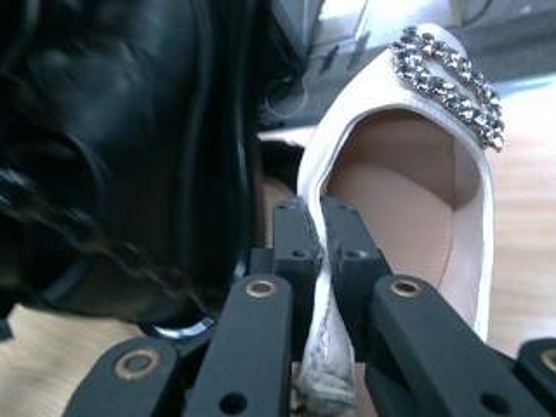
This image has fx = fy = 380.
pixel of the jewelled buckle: <445, 82>
